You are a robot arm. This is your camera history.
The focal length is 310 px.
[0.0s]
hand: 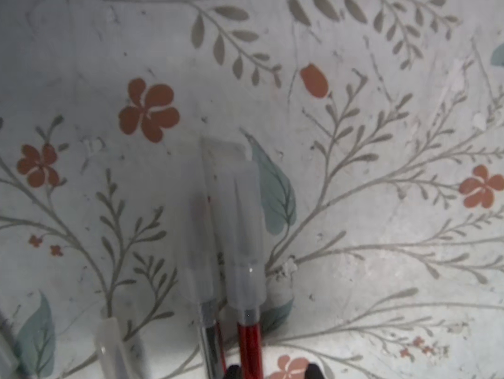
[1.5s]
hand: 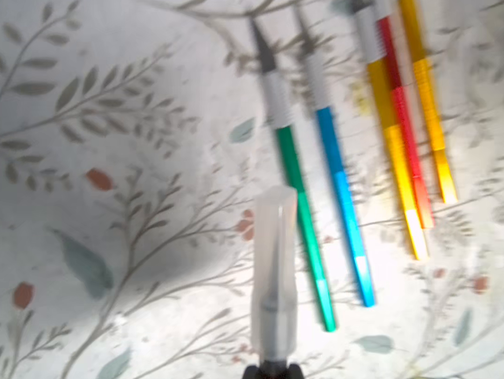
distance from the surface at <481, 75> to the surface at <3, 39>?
7.8 inches

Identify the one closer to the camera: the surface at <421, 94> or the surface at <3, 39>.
The nearer one is the surface at <3, 39>.

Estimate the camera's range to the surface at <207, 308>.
Looks like 5.2 inches.

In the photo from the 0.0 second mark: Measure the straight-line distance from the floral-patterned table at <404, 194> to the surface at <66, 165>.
~3.9 inches

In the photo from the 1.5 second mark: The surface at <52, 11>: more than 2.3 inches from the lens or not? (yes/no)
yes

